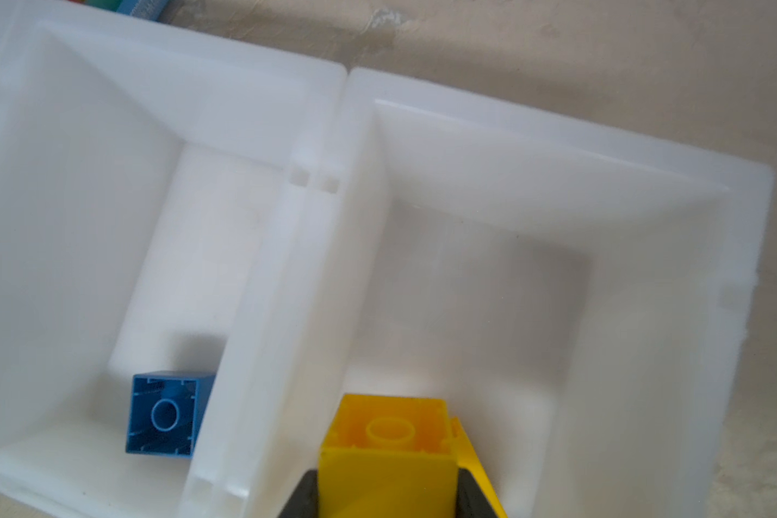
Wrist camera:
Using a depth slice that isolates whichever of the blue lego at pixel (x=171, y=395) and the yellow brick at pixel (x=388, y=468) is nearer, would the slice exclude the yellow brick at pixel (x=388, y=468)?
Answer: no
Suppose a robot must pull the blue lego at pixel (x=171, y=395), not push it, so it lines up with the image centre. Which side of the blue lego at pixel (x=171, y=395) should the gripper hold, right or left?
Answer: right
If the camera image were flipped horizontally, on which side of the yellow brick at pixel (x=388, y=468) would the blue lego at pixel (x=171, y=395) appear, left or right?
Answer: right
